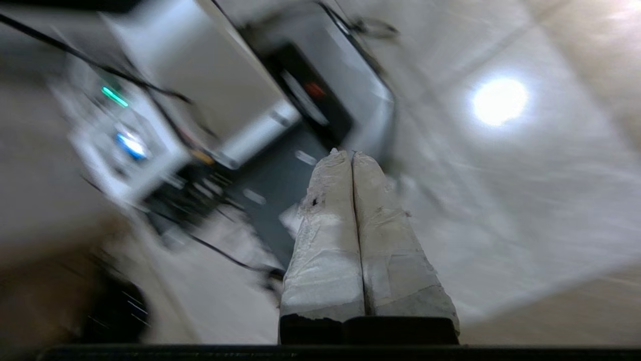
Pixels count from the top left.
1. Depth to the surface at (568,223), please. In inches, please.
~23 in
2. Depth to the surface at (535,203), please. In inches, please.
~23 in
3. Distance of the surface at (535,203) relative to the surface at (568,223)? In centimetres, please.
~7 cm
